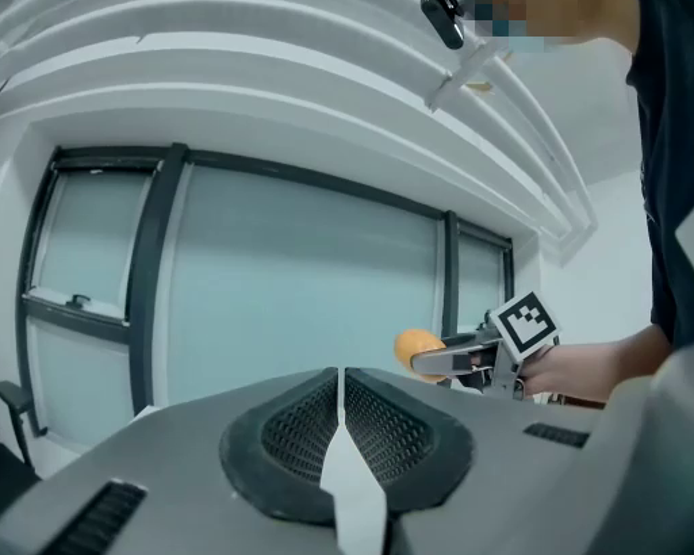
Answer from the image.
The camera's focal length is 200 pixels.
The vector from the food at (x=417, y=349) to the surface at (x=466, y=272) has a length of 144 cm.
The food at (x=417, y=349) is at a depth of 29 cm.
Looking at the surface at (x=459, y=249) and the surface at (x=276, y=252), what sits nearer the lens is the surface at (x=276, y=252).
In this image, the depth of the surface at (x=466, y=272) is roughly 147 cm.
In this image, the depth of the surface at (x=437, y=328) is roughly 131 cm.
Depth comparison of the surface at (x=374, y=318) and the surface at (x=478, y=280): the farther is the surface at (x=478, y=280).
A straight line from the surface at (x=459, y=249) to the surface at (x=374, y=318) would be 89 cm long.
